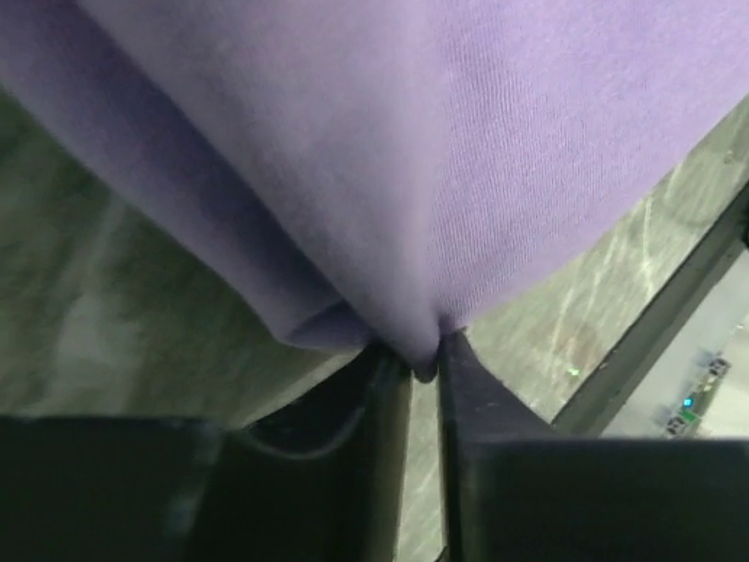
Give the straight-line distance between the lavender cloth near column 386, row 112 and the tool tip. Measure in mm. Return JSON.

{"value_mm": 71}

